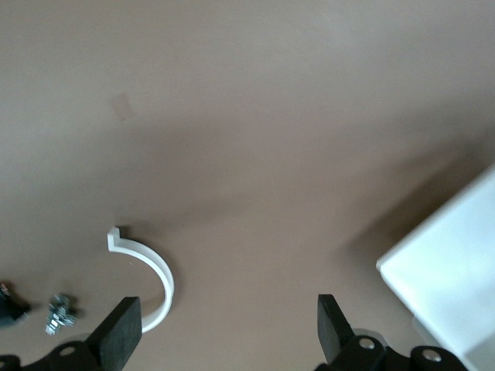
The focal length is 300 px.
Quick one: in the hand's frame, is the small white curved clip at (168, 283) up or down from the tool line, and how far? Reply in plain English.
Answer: The up/down move of the end effector in its own frame that lines it up with the small white curved clip at (168, 283) is 0.099 m down.
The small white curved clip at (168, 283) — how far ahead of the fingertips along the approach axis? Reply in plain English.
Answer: The approach-axis offset between the TCP and the small white curved clip at (168, 283) is 0.263 m.
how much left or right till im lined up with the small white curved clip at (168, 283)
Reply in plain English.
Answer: Seen from the wrist camera, the small white curved clip at (168, 283) is offset from the fingertips by 0.109 m left.
